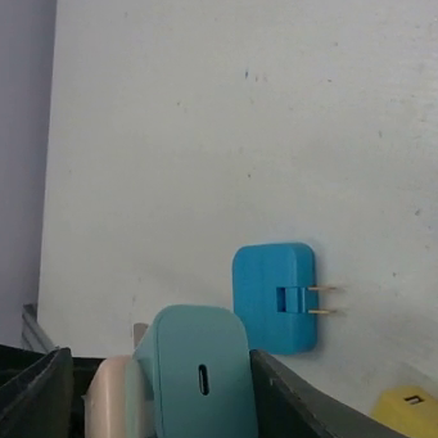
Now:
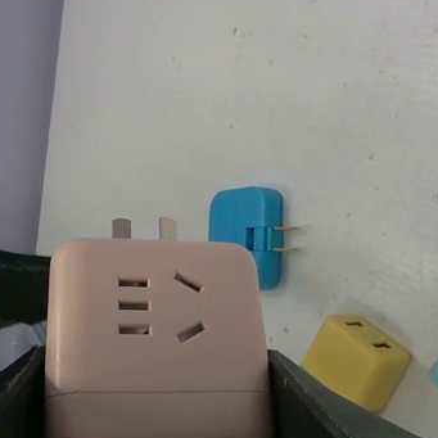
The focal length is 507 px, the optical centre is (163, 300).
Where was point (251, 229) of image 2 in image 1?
[281, 289]
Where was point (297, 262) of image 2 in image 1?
[336, 325]
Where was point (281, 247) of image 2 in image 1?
[317, 309]
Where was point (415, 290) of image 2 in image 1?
out of view
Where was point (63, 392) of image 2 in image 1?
moved
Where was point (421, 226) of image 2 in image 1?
out of view
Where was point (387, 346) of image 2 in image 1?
out of view
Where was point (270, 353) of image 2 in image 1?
on the gripper
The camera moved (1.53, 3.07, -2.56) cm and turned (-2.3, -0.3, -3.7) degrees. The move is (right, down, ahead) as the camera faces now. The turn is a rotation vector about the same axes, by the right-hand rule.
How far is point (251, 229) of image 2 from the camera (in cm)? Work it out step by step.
Same point in image 1: (281, 289)
Lens distortion: small
With the camera's turn undone = (281, 289) rotated by (2.3, 0.3, 3.7) degrees = (285, 276)
Disparity in y = 276 - 229 = 47 px
Pixels from centre = 276 - 300 = -24 px
Depth = (focal length * move down - pixels from centre * move ahead) / disparity = (507 * 3.07 - (-24) * (-2.56)) / 47 = (1556.49 - 61.44) / 47 = 1495.05 / 47 = 31.8 cm
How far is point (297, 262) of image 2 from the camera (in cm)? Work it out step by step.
Same point in image 1: (336, 325)
Lens distortion: small
With the camera's turn undone = (336, 325) rotated by (2.3, 0.3, 3.7) degrees = (337, 316)
Disparity in y = 316 - 262 = 54 px
Pixels from centre = 316 - 300 = 16 px
Depth = (focal length * move down - pixels from centre * move ahead) / disparity = (507 * 3.07 - 16 * (-2.56)) / 54 = (1556.49 - (-40.96)) / 54 = 1597.45 / 54 = 29.6 cm
